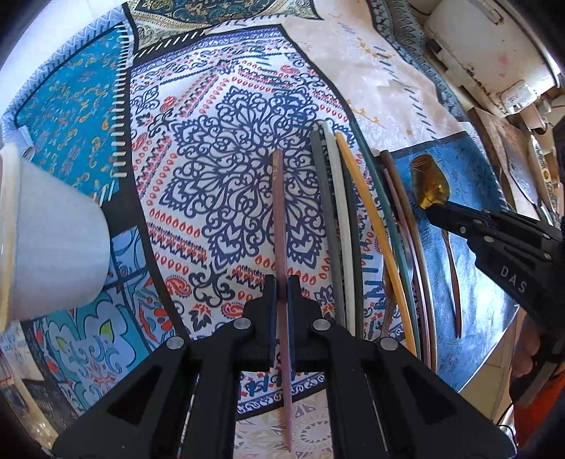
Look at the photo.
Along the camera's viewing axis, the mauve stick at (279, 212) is 13 cm out.
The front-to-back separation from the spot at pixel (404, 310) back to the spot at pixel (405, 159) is 4 cm.
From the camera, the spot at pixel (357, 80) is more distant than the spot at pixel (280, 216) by 3 cm.
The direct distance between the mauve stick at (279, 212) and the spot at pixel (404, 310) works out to 10 cm.
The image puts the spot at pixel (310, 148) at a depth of 14 cm.
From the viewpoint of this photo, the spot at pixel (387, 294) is 13 cm away.
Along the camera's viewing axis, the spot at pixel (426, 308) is 14 cm out.
